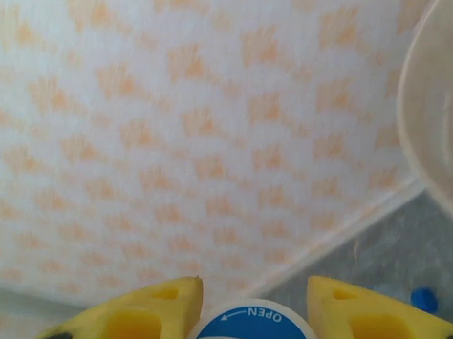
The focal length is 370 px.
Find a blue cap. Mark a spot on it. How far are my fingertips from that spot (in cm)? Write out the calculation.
Where the fingertips would meet: at (259, 293), depth ≈ 9.3 cm
Blue cap: at (422, 297), depth ≈ 47.4 cm
Ahead = object depth - fingertip depth = 47.4 - 9.3 = 38.1 cm
Right of the fingertips ≈ 21.0 cm
Down from the fingertips ≈ 14.9 cm
Distance = √(ahead² + right² + down²) = √(38.1² + 21.0² + 14.9²) = 46.0 cm
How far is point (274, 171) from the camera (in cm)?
60.2
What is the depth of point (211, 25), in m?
0.428
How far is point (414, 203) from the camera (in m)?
0.593
